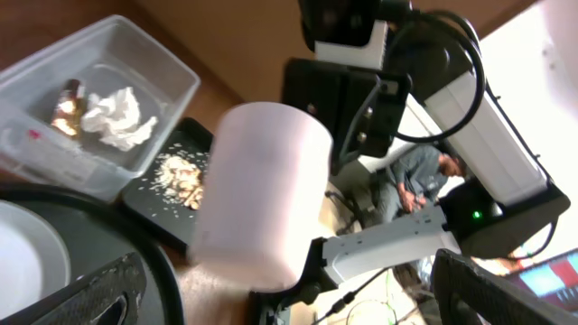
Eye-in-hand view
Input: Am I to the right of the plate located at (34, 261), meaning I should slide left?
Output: Yep
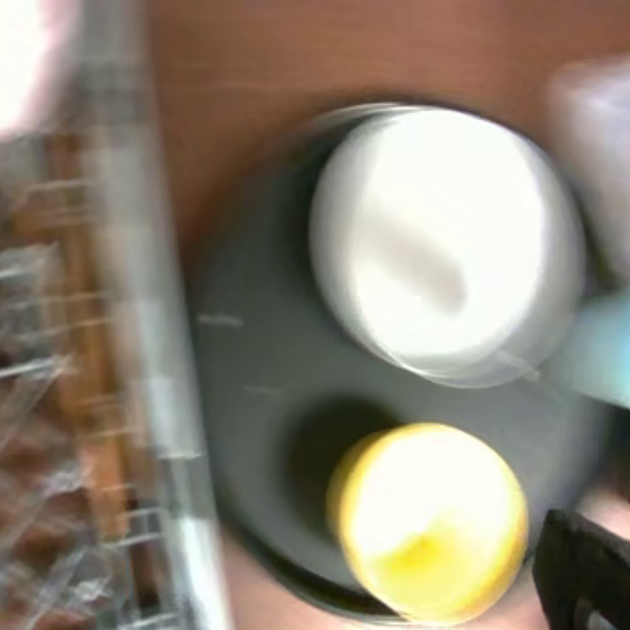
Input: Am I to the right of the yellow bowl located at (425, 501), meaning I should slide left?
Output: Nope
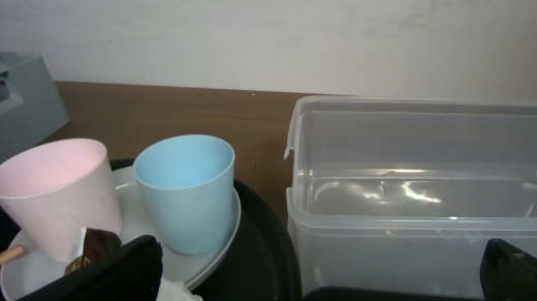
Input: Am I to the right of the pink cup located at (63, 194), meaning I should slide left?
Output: Yep
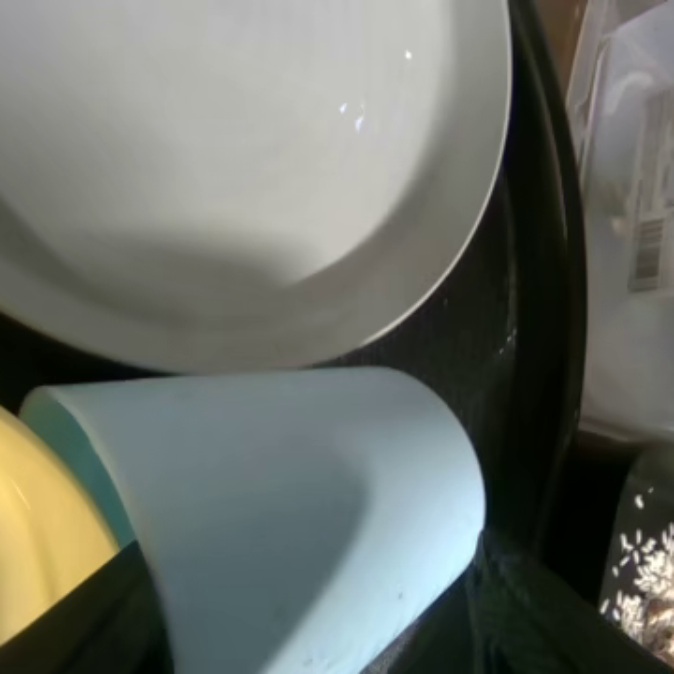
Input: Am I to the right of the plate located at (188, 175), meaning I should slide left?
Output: Yep
